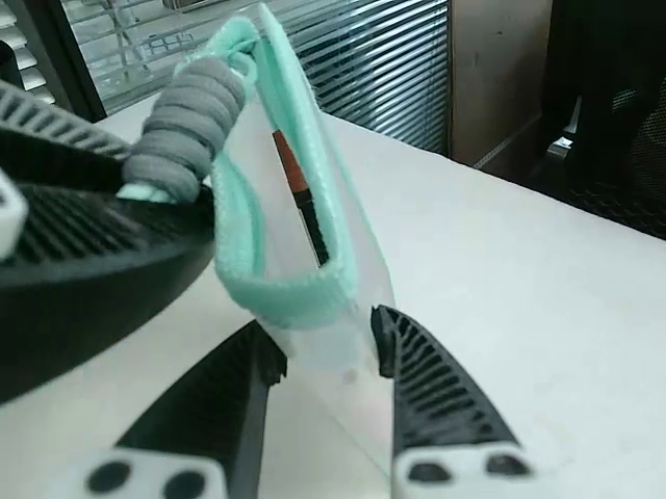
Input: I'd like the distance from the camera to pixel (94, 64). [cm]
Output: 68.7
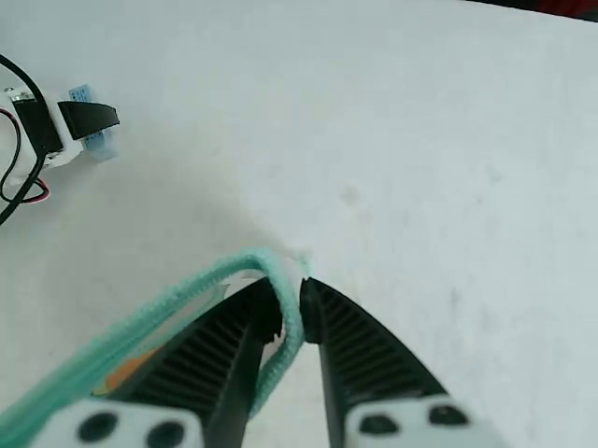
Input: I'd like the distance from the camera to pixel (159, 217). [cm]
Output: 31.3
